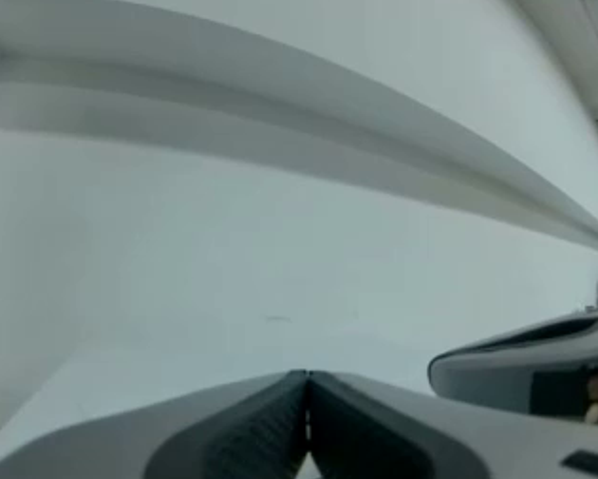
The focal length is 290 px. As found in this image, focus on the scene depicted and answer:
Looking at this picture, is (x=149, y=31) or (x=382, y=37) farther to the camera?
(x=382, y=37)

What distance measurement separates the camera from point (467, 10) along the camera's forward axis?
0.821 meters

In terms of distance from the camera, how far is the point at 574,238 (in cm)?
143.8

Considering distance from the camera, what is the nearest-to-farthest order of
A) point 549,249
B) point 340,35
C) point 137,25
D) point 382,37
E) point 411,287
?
point 137,25, point 340,35, point 382,37, point 411,287, point 549,249

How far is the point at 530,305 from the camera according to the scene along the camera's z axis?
0.983m

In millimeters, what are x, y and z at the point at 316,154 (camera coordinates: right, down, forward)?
(36, -180, 594)

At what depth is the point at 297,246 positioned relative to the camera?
548 mm

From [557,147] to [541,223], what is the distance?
0.383 metres

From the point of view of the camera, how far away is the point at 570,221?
55.87 inches

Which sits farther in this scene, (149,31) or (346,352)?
(346,352)

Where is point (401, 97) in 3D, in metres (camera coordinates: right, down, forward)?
(0.209, -0.292, 0.532)

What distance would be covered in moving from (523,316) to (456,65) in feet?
3.139

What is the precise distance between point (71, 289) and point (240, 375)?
30.5 centimetres

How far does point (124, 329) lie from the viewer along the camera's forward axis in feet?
1.311

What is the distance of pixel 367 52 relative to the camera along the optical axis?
1.618ft

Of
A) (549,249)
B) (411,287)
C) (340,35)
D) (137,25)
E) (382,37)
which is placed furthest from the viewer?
(549,249)

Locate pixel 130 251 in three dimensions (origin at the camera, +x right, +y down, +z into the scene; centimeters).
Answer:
(-26.7, 2.0, 41.9)

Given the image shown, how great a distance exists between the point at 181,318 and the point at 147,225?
6.29 inches

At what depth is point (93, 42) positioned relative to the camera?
0.366 metres

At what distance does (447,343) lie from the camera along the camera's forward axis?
2.310 ft

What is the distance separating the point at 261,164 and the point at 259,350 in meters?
0.344

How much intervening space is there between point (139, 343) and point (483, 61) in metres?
1.208
